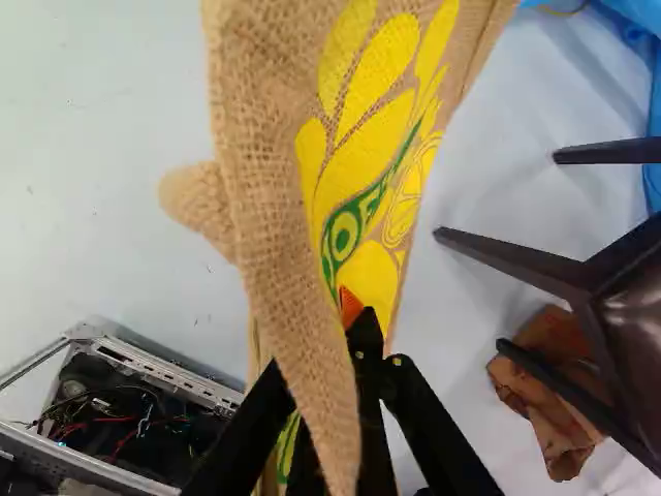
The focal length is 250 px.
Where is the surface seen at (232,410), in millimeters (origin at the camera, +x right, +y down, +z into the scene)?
(-275, 388, 625)

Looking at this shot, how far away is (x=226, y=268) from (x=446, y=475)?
635mm

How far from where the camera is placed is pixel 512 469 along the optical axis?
92.9cm

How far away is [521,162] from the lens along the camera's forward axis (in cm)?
63.5

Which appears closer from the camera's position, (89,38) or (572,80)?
(89,38)

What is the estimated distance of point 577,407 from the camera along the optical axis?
1.697 ft

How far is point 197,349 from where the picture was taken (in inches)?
26.45

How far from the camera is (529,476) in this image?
95.2cm

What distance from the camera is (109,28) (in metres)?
0.471

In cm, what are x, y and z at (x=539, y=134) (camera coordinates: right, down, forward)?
(51.1, -31.8, 62.1)

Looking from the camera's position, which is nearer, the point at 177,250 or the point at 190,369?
the point at 177,250

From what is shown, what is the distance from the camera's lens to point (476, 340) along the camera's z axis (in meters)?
0.761

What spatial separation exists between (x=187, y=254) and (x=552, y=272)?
2.360 ft

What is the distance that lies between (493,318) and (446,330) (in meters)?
0.150

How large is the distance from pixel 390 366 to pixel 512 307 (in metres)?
0.802

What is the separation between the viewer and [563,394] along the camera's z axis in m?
0.552

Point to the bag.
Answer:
[274,186]

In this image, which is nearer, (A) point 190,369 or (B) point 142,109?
(B) point 142,109
